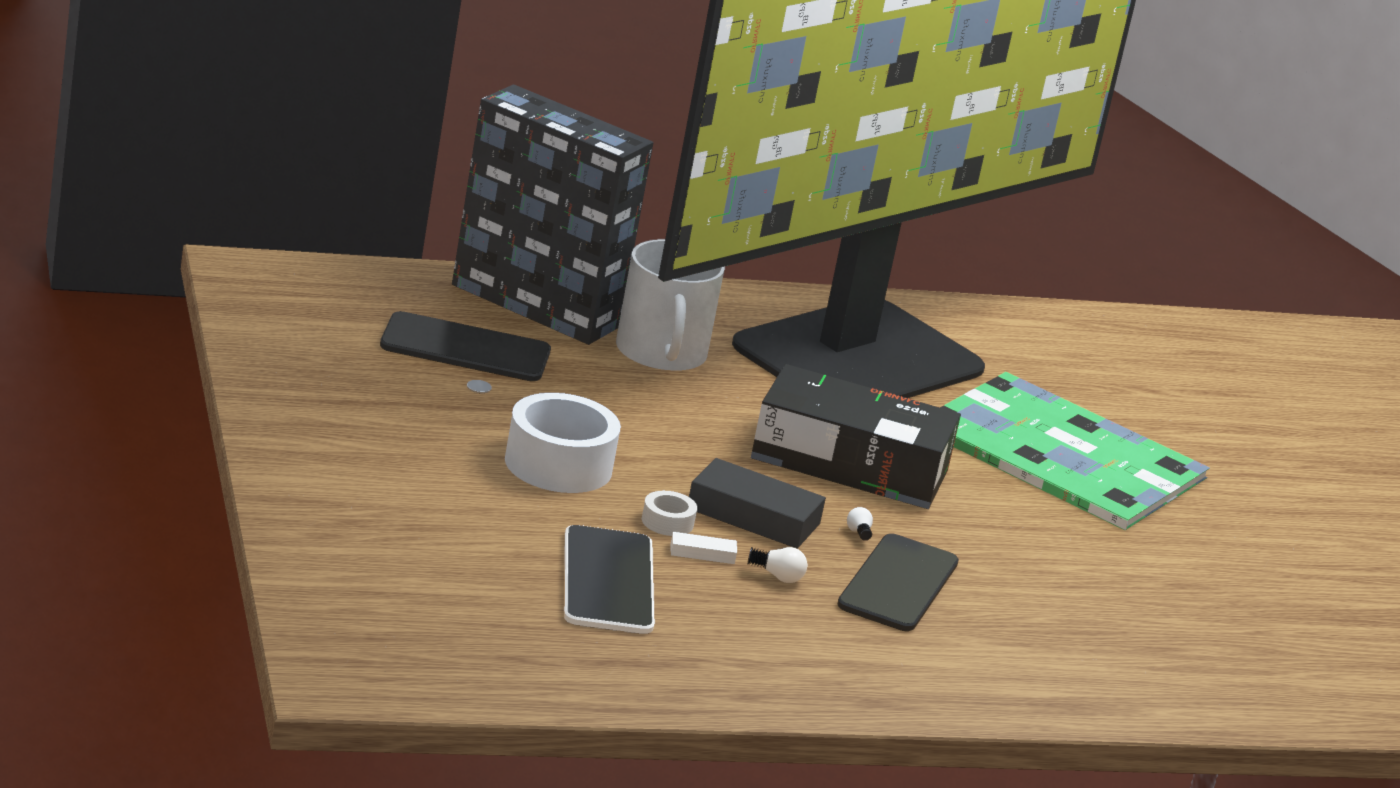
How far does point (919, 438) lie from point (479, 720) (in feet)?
2.013

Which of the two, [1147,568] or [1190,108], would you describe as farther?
[1190,108]

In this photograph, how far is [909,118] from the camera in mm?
3503

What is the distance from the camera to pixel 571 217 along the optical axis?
3516mm

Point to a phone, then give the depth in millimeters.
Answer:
(898, 582), 3234 millimeters

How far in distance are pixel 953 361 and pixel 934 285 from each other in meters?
2.151

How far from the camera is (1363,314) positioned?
5971 mm

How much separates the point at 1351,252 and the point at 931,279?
2.729 feet

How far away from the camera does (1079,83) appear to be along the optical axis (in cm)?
367.0

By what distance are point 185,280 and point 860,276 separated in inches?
25.94

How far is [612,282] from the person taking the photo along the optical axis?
354.6cm

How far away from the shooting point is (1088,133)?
12.206ft

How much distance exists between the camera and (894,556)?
3.274 m

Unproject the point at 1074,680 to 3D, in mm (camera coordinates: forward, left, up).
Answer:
(3154, -323, -247)

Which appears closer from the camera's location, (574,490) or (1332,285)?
(574,490)

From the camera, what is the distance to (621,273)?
3556 millimetres

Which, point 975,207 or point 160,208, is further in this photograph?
point 975,207

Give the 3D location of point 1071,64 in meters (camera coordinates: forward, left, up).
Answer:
(3.645, -0.370, 0.328)
